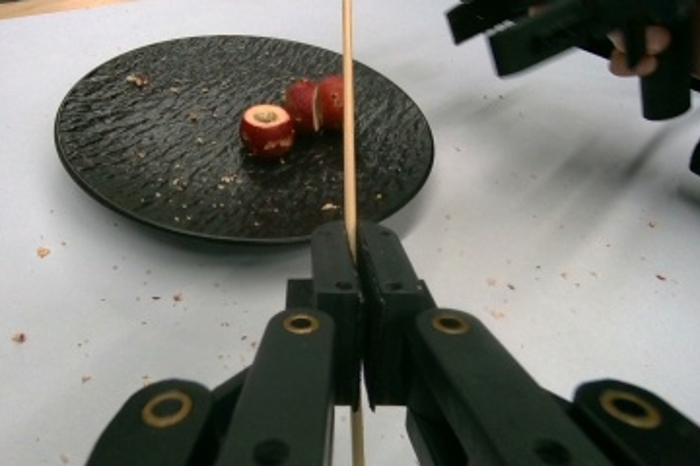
From the image, the width of the fruit at pixel (265, 129) is estimated at 3 cm.
As the crow flies, the fruit at pixel (265, 129) to the black plate at pixel (150, 150) is 6 cm.
From the viewpoint of this photo, the fruit at pixel (265, 129) is 22 cm away.
